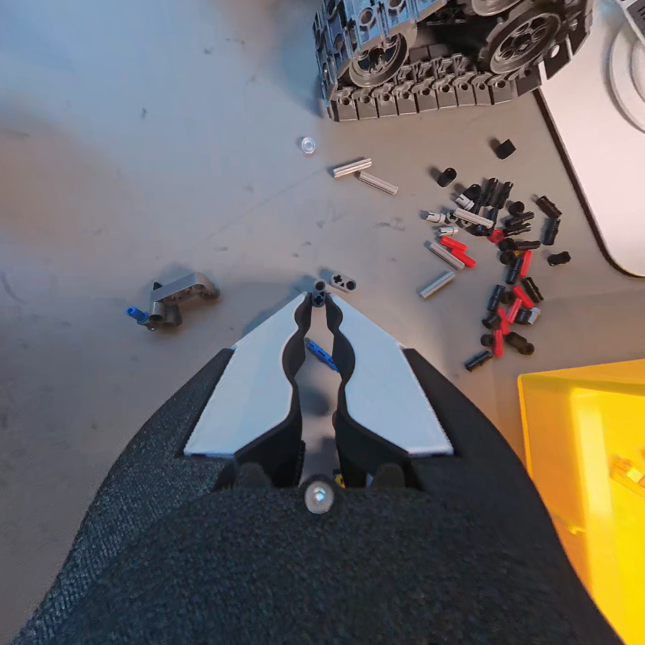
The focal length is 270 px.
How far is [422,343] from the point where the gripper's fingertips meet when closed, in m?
0.066

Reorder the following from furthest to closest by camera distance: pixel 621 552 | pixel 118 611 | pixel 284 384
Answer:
pixel 621 552 → pixel 284 384 → pixel 118 611

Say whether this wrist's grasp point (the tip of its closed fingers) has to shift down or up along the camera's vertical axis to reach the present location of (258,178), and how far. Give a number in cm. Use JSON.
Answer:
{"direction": "up", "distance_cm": 6.8}

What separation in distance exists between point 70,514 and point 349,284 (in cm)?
19.2

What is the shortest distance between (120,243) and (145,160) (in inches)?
1.90

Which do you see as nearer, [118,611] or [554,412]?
[118,611]

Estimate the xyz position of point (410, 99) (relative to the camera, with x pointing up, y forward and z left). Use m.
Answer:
(0.132, 0.160, -0.052)

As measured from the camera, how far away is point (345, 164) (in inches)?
6.27

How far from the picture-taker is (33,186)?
0.144 m

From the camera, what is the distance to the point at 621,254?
16.9 cm

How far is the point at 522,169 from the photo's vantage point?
168mm

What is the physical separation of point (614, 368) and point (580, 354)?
26 mm

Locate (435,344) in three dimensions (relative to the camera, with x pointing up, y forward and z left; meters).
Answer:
(-0.013, 0.162, -0.068)

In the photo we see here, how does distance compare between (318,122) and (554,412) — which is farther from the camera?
(318,122)

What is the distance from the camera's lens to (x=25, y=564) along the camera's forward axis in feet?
0.458

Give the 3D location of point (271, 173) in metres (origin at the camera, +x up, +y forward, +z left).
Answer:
(0.086, 0.156, 0.029)

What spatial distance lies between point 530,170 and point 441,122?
0.063 m

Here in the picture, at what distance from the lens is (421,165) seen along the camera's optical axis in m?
0.163

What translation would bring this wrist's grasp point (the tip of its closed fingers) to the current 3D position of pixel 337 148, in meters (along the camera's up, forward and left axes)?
(0.088, 0.007, -0.009)

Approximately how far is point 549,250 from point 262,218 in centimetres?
17.8

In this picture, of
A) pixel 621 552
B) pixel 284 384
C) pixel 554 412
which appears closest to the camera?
pixel 284 384

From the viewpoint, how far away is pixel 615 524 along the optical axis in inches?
6.44

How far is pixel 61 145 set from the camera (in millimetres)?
146

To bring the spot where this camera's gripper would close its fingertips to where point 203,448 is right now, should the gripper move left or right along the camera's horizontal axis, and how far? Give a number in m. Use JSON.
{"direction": "left", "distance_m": 0.028}

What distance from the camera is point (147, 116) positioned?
0.493 ft

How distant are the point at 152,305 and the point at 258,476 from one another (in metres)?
0.112
